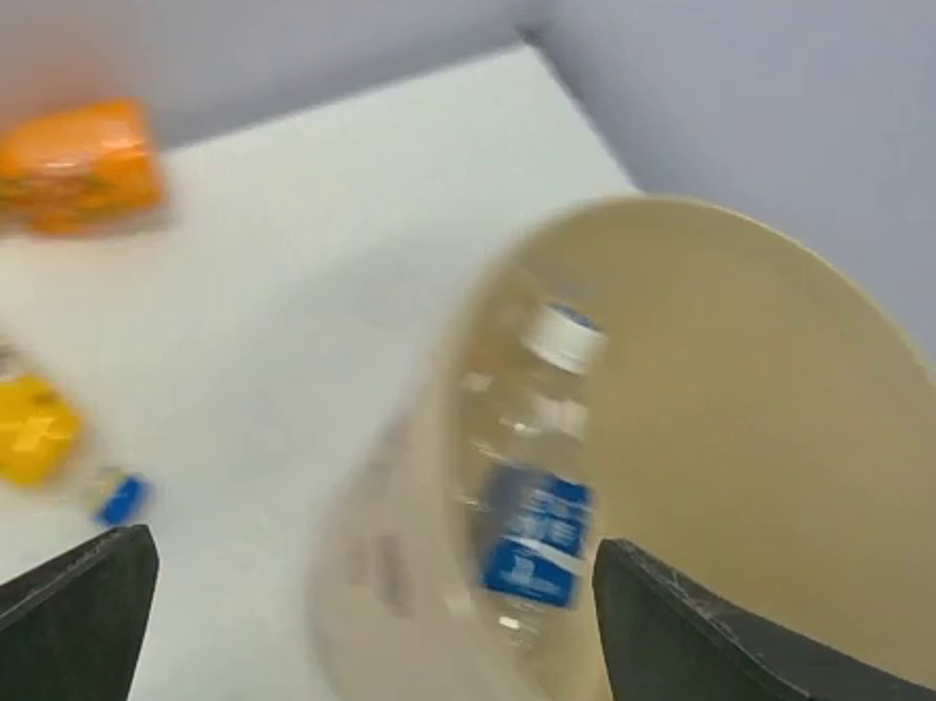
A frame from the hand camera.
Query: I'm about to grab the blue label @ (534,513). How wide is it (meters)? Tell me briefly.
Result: For the blue label @ (534,513), the width is 0.042 m.
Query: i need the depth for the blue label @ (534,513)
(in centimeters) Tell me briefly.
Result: The z-distance from the camera to the blue label @ (534,513) is 42.7 cm.
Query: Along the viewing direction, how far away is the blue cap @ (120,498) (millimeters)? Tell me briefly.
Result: The blue cap @ (120,498) appears at a camera distance of 429 mm.
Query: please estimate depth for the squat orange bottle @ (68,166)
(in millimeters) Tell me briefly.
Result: From the viewpoint of this photo, the squat orange bottle @ (68,166) is 448 mm away.
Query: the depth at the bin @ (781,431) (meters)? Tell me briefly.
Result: In this image, the depth of the bin @ (781,431) is roughly 0.392 m.
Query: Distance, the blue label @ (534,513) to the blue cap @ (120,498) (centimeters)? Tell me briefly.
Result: The real-world distance between the blue label @ (534,513) and the blue cap @ (120,498) is approximately 21.5 cm.
